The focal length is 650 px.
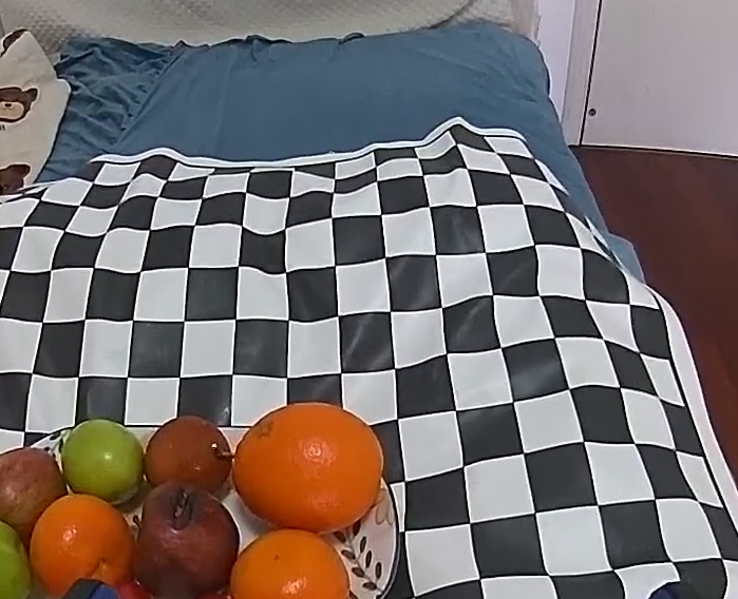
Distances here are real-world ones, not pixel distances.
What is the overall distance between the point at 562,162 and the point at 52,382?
3.321 feet

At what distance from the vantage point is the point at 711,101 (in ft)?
6.23

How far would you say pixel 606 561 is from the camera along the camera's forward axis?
0.32m

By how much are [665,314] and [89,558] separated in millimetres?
446

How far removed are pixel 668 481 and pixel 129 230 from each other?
1.425ft

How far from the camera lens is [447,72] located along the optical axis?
1440 millimetres

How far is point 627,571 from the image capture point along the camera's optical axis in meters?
0.32

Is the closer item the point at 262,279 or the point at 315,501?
the point at 315,501

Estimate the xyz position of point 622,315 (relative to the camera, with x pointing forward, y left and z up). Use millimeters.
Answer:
(469, -192, -8)

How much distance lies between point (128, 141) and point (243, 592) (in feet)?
4.04

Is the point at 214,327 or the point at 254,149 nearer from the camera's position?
the point at 214,327

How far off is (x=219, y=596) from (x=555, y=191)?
416 mm

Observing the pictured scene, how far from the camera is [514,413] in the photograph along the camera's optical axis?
0.40 m

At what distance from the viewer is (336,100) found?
4.485ft

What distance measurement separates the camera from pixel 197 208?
52.1 cm

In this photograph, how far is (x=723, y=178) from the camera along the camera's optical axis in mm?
1899

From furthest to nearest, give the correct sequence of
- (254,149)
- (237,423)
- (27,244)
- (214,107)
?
(214,107), (254,149), (27,244), (237,423)

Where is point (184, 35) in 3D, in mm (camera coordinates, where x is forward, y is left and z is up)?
(1661, 507, 749)

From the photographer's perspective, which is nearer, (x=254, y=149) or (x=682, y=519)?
(x=682, y=519)

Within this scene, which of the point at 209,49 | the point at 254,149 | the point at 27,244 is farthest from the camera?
the point at 209,49

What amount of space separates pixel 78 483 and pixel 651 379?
1.281ft

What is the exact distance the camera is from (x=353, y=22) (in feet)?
5.42

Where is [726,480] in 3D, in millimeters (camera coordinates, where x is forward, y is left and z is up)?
(388, -248, -117)
